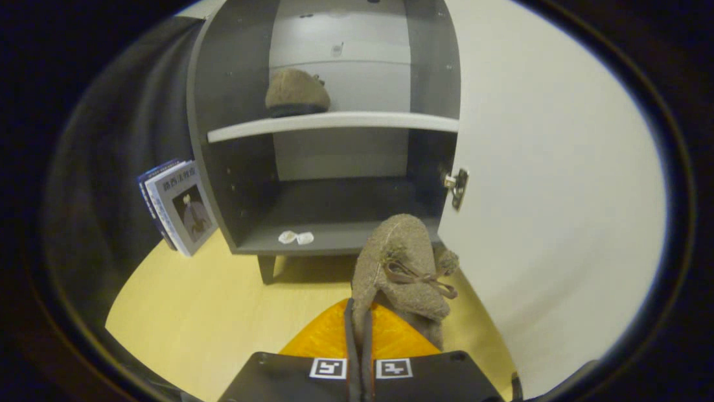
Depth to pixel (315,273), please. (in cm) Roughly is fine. 39 cm.
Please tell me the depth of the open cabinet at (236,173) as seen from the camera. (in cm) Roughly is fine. 31 cm.
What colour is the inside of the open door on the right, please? The inside of the door is white.
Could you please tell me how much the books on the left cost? Sorry, I can't tell from the photo.
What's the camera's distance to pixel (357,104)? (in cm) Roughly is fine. 46 cm.
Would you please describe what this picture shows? A gripper with orange fingers holds a brownish-grey fabric item with a bow in front of an open grey cabinet, which has a similar-coloured item on its white shelf and some books standing to its left.
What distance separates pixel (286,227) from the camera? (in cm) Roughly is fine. 34 cm.
